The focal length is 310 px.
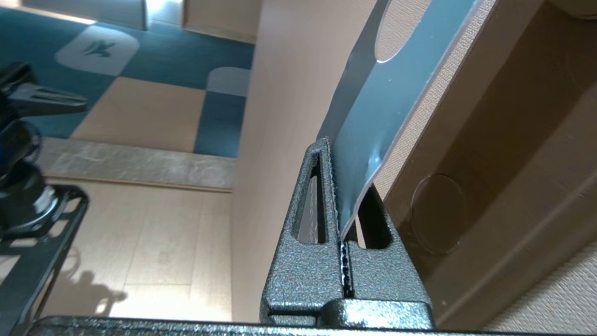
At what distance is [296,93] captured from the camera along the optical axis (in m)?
0.434

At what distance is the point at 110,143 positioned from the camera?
4.686ft

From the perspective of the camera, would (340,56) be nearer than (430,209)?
No

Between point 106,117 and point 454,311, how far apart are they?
181.9cm

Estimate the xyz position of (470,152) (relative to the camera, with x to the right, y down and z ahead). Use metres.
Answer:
(0.069, -0.006, 0.124)

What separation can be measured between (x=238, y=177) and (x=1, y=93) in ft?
2.547

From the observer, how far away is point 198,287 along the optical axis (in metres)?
0.990

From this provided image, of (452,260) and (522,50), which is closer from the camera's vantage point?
(522,50)

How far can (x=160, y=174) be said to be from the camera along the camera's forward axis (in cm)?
133.6

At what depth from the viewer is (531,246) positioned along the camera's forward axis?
10.1cm

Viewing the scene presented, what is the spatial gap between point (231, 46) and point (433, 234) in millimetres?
2908

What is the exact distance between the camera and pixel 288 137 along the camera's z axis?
45.6 centimetres

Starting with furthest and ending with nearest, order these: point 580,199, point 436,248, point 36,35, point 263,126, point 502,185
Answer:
point 36,35, point 263,126, point 436,248, point 502,185, point 580,199

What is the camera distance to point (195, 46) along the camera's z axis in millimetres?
2597

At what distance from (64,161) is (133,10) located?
1.849 metres

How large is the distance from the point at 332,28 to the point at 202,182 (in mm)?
1138

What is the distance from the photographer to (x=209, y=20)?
293.1cm

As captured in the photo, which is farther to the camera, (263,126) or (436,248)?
(263,126)

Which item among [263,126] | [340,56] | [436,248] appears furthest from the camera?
[263,126]

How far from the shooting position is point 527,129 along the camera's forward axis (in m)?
0.102

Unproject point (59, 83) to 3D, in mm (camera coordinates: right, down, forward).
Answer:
(-1340, -472, 1738)

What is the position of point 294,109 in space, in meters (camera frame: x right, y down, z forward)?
(-0.006, -0.082, 0.438)

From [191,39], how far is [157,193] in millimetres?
1928
